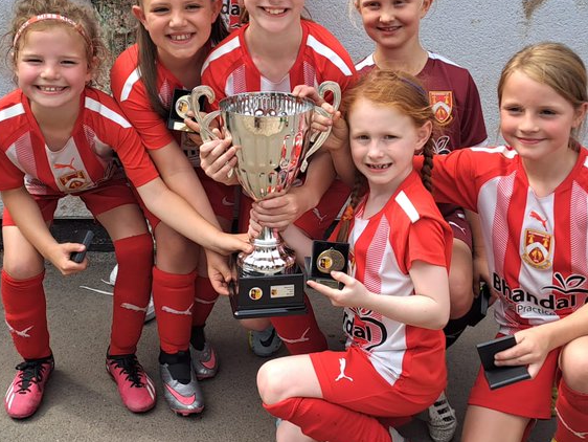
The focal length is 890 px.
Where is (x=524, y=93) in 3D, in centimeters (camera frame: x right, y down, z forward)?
(58, -32, 221)

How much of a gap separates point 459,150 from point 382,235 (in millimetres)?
471

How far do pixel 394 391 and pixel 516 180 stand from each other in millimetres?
653

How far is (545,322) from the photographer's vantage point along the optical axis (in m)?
2.47

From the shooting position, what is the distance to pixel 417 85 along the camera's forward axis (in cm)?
227

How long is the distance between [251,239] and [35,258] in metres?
0.71

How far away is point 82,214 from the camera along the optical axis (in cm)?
375

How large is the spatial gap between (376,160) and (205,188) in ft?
2.58

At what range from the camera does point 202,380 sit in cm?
294

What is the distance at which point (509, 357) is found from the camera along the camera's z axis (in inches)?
86.5

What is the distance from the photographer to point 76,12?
2.53 meters

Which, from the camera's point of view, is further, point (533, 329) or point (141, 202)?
point (141, 202)

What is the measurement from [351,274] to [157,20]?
90 cm

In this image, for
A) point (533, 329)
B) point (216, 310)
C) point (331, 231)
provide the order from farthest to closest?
1. point (216, 310)
2. point (331, 231)
3. point (533, 329)

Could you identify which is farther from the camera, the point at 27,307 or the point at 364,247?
the point at 27,307

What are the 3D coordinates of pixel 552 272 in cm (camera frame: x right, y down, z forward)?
(70, 14, 240)

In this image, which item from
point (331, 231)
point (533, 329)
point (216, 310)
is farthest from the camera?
point (216, 310)

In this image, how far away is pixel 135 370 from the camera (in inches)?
112

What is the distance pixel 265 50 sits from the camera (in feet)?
8.29

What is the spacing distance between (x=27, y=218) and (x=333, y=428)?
109 cm

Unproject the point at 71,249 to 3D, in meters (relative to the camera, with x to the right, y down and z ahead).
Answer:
(-0.61, 0.08, 2.47)

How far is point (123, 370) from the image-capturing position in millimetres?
2849
